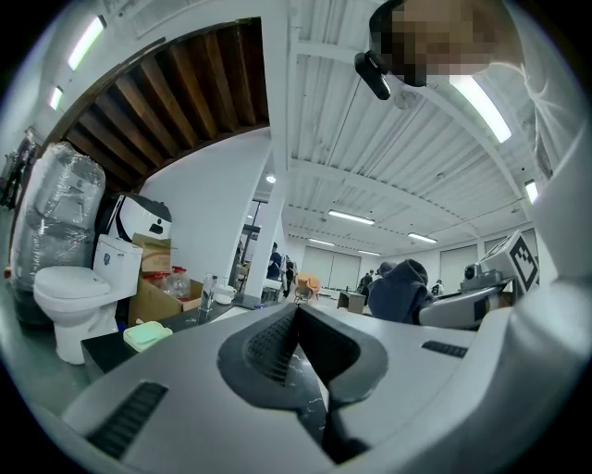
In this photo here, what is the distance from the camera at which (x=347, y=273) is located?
510.1 centimetres

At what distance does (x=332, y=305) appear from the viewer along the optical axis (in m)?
4.77

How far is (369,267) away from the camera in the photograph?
5223 millimetres

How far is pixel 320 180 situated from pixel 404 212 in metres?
2.26

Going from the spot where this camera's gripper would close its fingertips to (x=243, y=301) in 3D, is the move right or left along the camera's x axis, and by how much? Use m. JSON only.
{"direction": "left", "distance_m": 0.355}

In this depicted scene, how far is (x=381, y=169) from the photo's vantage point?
1968mm

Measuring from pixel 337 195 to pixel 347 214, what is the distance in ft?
1.56

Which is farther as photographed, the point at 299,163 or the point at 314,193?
the point at 314,193

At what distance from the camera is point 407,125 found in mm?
1120

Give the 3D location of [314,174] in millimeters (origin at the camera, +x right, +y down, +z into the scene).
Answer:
(306, -1049, 2219)

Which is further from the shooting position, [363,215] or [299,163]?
[363,215]

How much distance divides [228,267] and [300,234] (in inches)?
140.55

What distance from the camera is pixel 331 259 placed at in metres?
5.18

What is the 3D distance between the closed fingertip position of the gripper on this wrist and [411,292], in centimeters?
10.3

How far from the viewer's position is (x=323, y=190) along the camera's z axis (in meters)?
2.96

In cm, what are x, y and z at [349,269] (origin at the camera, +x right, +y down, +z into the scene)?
(206.4, 127.7, 513.8)

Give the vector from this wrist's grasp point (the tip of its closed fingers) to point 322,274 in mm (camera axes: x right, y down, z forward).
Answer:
(974, 1340, 4916)

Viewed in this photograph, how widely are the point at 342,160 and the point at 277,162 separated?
3.431ft

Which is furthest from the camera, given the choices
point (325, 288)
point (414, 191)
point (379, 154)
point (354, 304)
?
point (325, 288)

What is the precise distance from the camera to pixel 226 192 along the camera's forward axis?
139.0cm

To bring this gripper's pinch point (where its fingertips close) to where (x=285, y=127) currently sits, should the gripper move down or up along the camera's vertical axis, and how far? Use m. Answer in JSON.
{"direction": "up", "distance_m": 1.337}

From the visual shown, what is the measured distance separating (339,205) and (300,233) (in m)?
1.76

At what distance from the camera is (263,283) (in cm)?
207.1

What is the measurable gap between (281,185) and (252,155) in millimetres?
936

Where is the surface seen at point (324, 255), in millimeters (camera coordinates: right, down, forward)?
(1073, 687, 5190)

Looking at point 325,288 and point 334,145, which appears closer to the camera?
point 334,145

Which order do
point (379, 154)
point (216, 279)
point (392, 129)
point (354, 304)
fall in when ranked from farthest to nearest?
point (354, 304) → point (379, 154) → point (392, 129) → point (216, 279)
